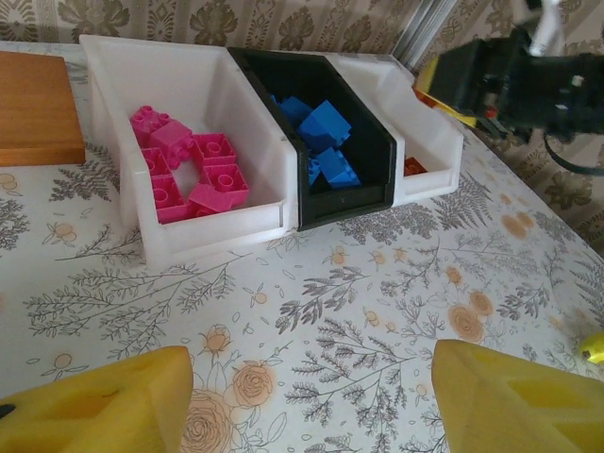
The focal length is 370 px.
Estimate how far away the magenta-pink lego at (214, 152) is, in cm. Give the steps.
Physical span ≈ 3.0 cm
Edge pixels: (200, 152), (234, 152)
Span in the image = 234 − 200 = 34 px
Depth = focal length × physical span ÷ span in the image = 370 × 3.0 ÷ 34 = 32.6 cm
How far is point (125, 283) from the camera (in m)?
0.254
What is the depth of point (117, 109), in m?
0.241
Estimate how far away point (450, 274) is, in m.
0.393
